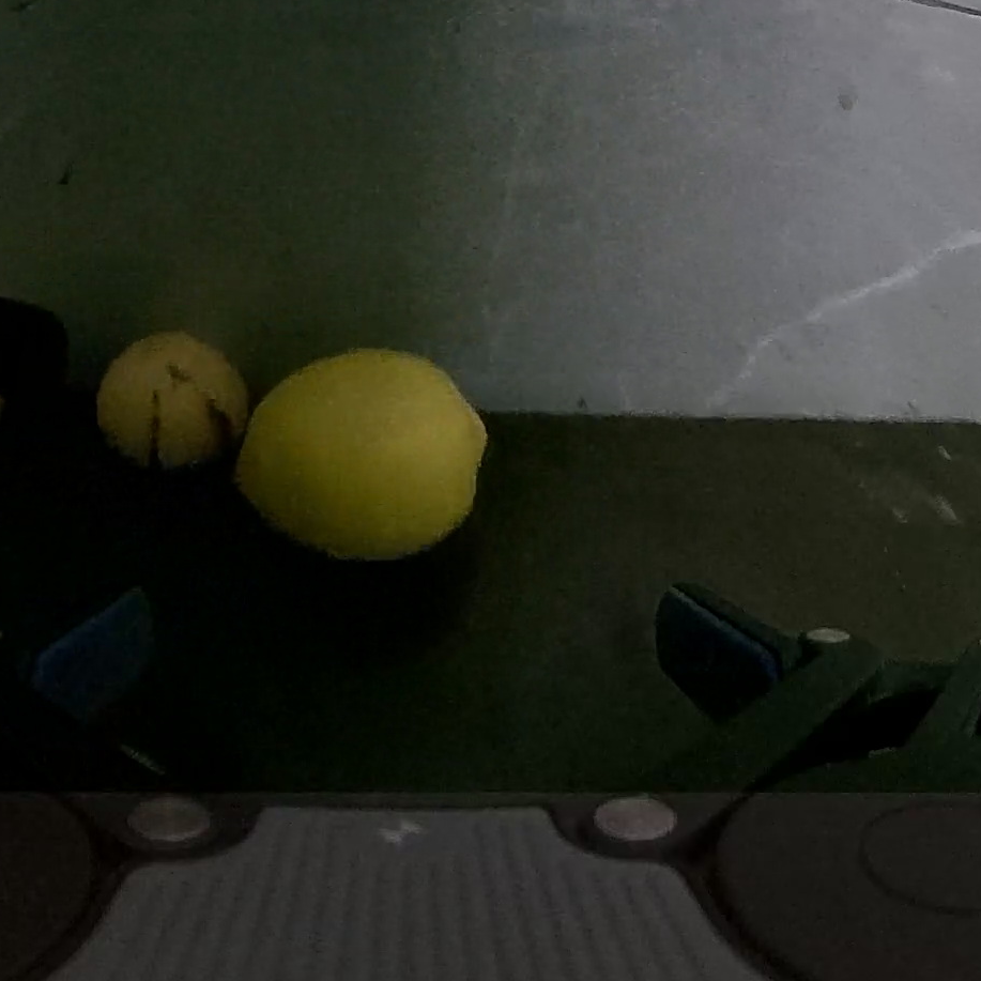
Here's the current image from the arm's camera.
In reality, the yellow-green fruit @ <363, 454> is 2.3 inches wide.
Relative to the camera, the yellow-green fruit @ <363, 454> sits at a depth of 7.3 inches.
